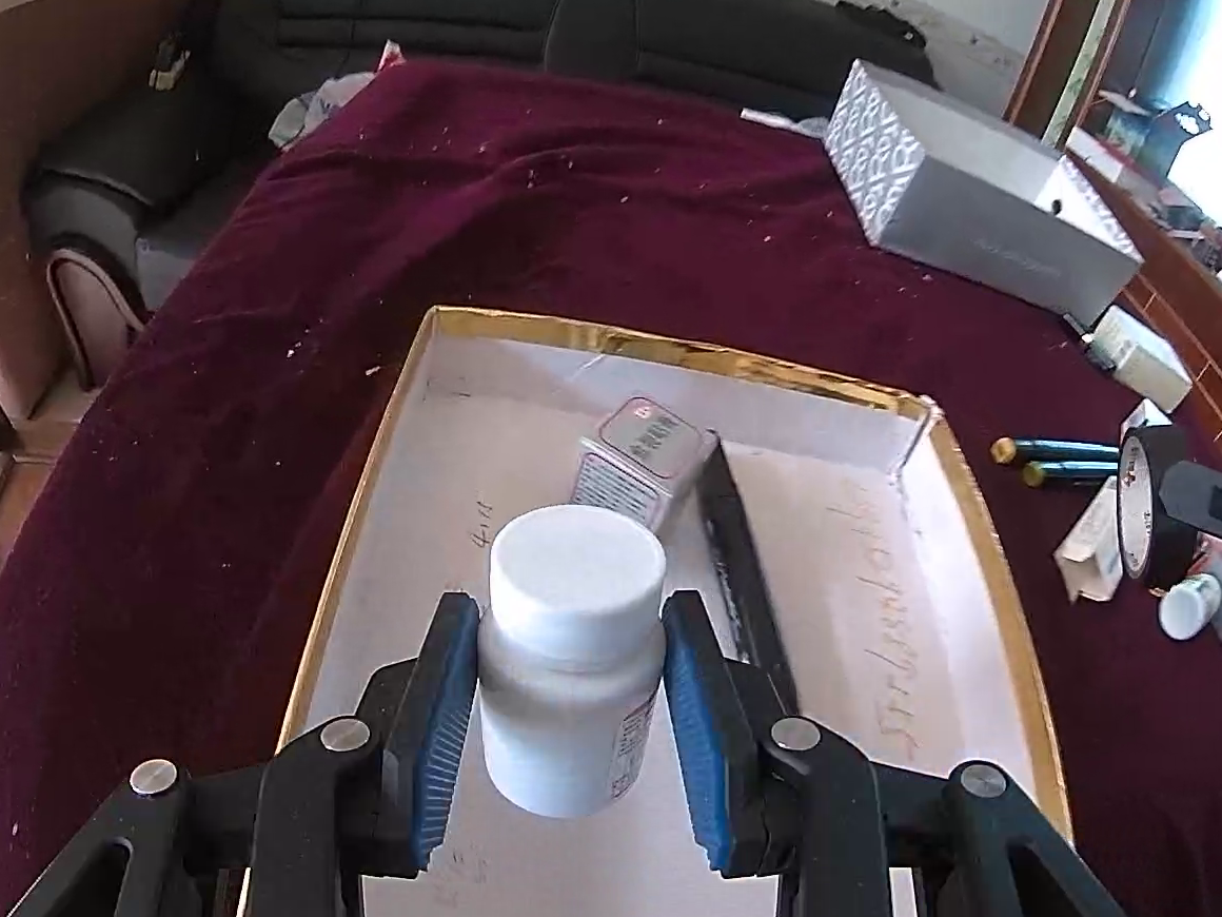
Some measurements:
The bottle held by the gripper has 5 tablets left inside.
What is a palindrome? A palindrome is a word or phrase that reads the same forwards and backwards.
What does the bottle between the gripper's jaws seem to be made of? It seems to be made of plastic.
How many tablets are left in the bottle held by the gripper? 5 tablets
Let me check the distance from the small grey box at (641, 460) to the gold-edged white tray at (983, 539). approximately 0.139 m
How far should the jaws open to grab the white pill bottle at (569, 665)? approximately 0.030 m
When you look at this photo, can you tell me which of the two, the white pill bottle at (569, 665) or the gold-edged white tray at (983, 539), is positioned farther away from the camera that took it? the gold-edged white tray
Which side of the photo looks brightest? The right side, at the top
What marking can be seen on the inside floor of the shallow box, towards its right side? There is a line of faint brownish handwriting on it.
